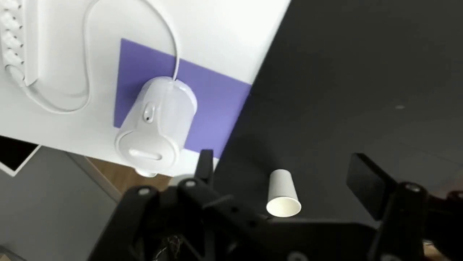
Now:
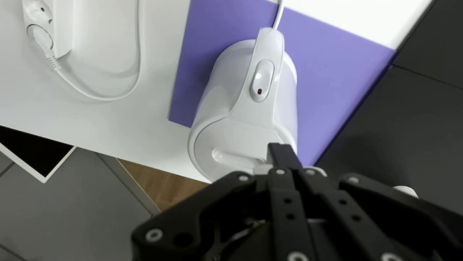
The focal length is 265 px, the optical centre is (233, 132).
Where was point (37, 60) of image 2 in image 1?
[11, 84]
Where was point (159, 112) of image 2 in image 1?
[106, 121]
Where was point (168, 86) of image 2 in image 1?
[110, 103]
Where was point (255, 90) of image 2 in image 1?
[145, 118]
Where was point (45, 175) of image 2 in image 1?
[14, 169]
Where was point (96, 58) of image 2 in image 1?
[56, 84]
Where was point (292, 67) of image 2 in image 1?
[190, 94]
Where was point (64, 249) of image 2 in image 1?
[34, 236]
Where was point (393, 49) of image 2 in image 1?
[250, 84]
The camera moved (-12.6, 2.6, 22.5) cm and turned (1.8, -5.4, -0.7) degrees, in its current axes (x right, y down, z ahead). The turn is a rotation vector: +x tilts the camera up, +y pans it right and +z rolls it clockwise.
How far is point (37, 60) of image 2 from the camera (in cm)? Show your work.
Same point in image 1: (11, 84)
Lens distortion: small
Corrected for the turn = (11, 84) rotated by (-1.8, 5.4, 0.7) degrees = (52, 93)
Shift in y = 93 - 60 = 33 px
Pixels from centre = 93 - 132 = -39 px
Depth = (focal length * move down - pixels from centre * move ahead) / shift = (265 * 2.6 - (-39) * 22.5) / 33 = (689 - (-877.5)) / 33 = 1566.5 / 33 = 47.5 cm
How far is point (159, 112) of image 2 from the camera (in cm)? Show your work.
Same point in image 1: (106, 121)
Lens distortion: small
Corrected for the turn = (106, 121) rotated by (-1.8, 5.4, 0.7) degrees = (136, 128)
Shift in x = 136 - 159 = -23 px
Pixels from centre = 136 - 233 = -97 px
Depth = (focal length * move right - pixels from centre * move ahead) / shift = (265 * (-12.6) - (-97) * 22.5) / (-23) = (-3339 - (-2182.5)) / (-23) = -1156.5 / (-23) = 50.3 cm
